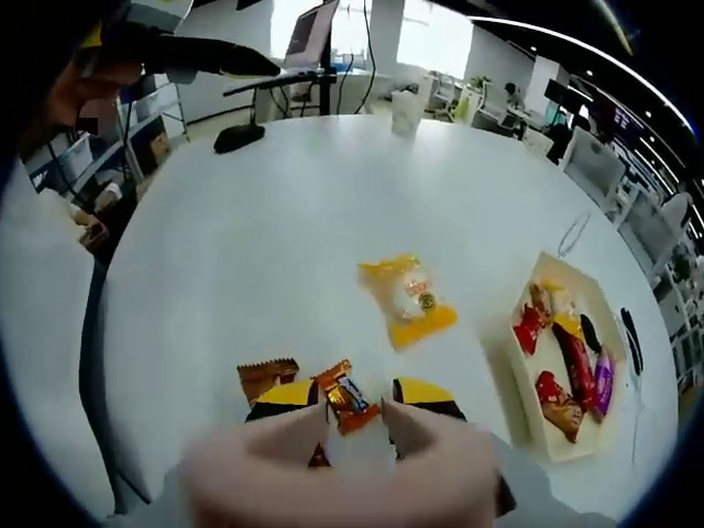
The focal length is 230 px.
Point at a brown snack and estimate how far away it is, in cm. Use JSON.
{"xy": [257, 378], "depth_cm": 12.0}
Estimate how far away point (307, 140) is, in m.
0.341
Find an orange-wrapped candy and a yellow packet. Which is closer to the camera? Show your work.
Orange-wrapped candy: pixel (353, 411), depth ≈ 11.9 cm
Yellow packet: pixel (399, 283), depth ≈ 16.0 cm
Depths: 11.9 < 16.0
Answer: orange-wrapped candy
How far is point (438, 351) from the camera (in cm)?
15.0
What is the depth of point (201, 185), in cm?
25.3
